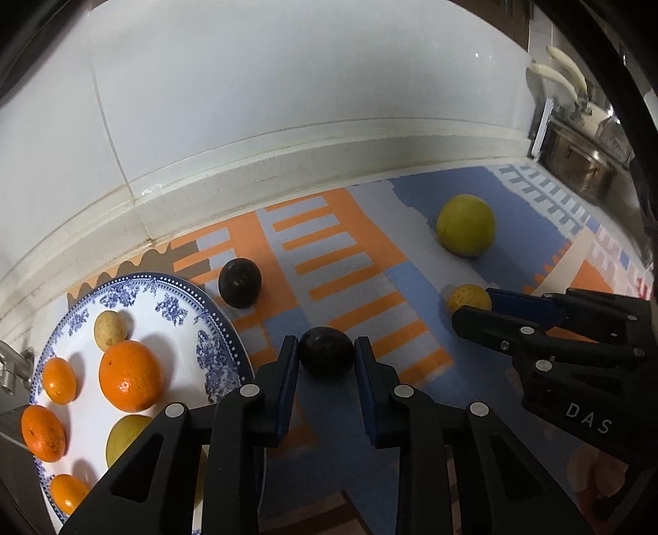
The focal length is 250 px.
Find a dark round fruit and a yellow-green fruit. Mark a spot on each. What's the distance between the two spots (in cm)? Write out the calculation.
Dark round fruit: pixel (241, 279), depth ≈ 14.2 cm
Yellow-green fruit: pixel (467, 222), depth ≈ 15.6 cm
Gap in the image plane ≈ 15.5 cm
Depth gap = 15.6 − 14.2 = 1.4 cm
Straight-line distance = √(gap in the image plane² + depth gap²) = √(15.5² + 1.4²) = 15.6 cm
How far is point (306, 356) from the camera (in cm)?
11.2
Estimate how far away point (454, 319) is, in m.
0.13
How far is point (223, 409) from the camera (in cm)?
6.4
